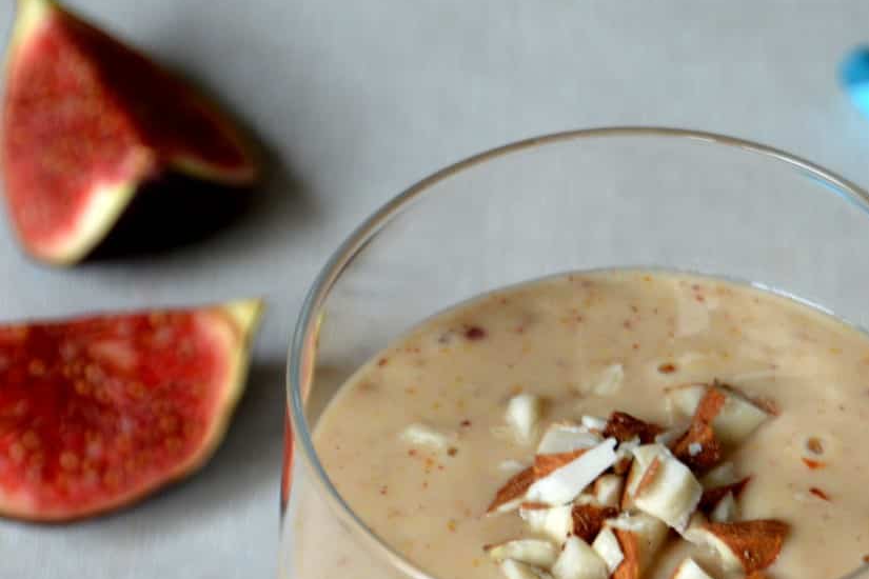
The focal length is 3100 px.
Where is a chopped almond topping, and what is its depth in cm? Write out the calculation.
Position in the image: (639, 513)
Endpoints: (490, 548), (783, 522)
Span in the image = sqrt((783 - 490)^2 + (548 - 522)^2) = 294 px
Physical span ≈ 3.1 cm
Distance from the camera = focal length * physical span / span in the image = 3100 * 3.1 / 294 = 32.7 cm
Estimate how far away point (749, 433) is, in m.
0.350
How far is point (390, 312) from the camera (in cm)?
37.2
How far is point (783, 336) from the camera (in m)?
0.365
